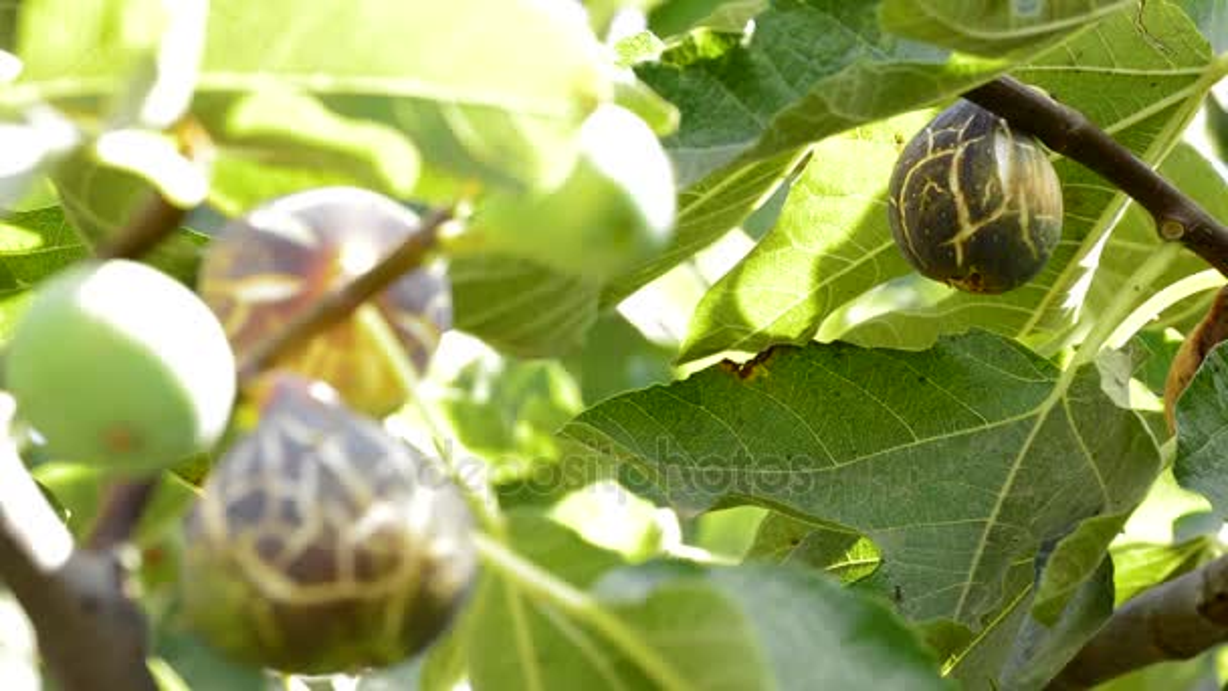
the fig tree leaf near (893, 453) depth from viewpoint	23.9 inches.
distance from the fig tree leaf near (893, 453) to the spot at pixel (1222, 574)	4.5 inches.
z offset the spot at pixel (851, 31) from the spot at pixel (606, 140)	5.6 inches.
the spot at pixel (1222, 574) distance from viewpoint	19.9 inches.
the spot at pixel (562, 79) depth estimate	14.4 inches.
